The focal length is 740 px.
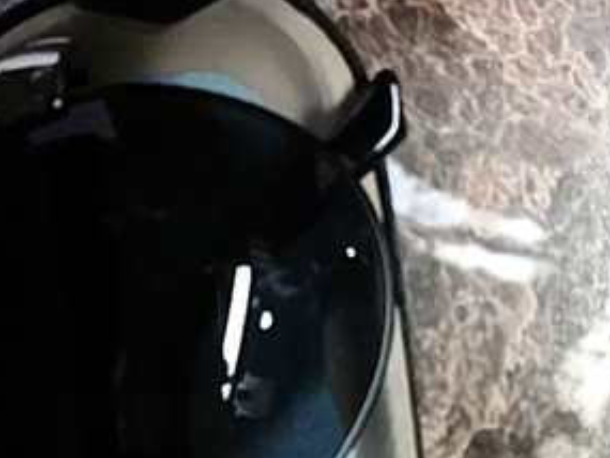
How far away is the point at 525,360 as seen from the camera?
0.10 metres

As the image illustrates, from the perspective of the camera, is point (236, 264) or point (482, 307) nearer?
point (236, 264)

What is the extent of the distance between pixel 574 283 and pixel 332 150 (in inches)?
1.61

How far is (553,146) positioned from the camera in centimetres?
10.1

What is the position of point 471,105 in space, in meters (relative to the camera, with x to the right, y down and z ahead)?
(0.024, -0.017, 0.101)

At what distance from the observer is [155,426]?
79 mm

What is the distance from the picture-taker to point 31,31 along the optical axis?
89 mm

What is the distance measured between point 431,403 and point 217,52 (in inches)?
2.26

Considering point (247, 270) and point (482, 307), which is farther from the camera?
point (482, 307)

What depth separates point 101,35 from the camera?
0.09 meters

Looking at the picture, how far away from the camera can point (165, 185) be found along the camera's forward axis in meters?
0.08

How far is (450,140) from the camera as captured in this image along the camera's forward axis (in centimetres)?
10.2

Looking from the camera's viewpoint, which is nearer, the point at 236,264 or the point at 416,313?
the point at 236,264

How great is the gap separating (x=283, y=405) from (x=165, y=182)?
0.03 meters

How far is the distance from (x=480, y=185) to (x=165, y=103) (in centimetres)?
4.7

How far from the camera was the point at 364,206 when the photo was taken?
8.6 centimetres

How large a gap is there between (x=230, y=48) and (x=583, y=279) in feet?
0.19

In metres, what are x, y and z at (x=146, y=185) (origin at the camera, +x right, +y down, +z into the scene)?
(-0.017, -0.005, 0.079)

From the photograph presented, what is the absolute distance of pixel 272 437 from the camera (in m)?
0.08

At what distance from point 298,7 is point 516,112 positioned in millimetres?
34

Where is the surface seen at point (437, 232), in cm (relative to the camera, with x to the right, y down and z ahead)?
(1.9, 0.1, 10.3)
